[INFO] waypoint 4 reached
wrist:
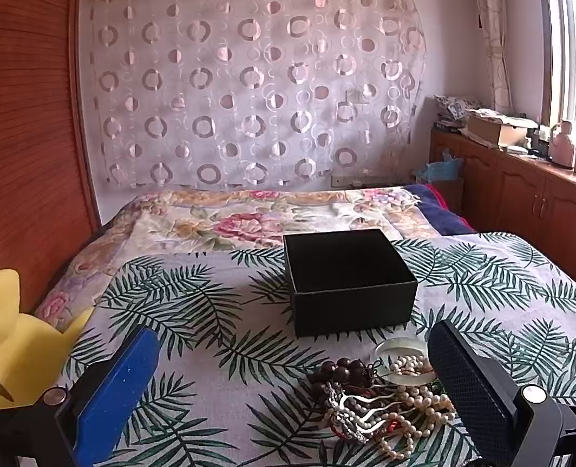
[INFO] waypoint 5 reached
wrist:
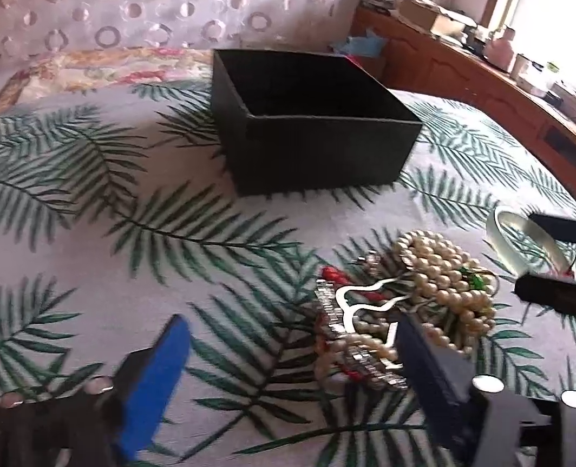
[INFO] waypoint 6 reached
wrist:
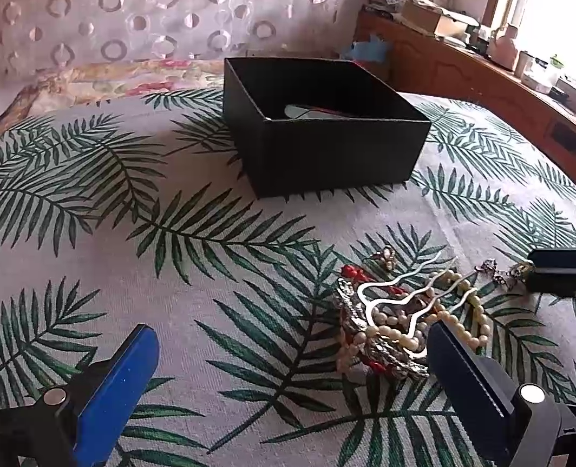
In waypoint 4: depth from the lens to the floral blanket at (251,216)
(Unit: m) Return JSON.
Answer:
{"result_m": 1.38}
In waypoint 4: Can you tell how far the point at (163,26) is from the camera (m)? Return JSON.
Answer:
{"result_m": 1.73}
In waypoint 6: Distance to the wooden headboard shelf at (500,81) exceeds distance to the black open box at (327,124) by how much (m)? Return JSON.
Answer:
{"result_m": 0.95}
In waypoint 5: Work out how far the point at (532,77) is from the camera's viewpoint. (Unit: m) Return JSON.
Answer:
{"result_m": 1.13}
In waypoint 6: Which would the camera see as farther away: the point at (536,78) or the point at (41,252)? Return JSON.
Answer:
{"result": "point at (536,78)"}
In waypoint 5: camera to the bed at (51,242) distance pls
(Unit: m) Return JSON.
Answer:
{"result_m": 0.16}
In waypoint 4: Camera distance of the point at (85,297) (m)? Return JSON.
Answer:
{"result_m": 0.74}
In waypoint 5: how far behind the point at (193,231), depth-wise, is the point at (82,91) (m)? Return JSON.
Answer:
{"result_m": 0.10}
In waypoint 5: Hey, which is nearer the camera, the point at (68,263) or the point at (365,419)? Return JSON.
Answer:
{"result": "point at (365,419)"}
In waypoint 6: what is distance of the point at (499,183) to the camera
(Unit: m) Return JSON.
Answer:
{"result_m": 0.29}
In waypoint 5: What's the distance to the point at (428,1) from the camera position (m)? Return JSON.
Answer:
{"result_m": 1.45}
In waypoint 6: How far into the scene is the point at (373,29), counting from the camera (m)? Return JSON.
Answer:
{"result_m": 1.83}
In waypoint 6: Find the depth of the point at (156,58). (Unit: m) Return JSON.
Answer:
{"result_m": 1.73}
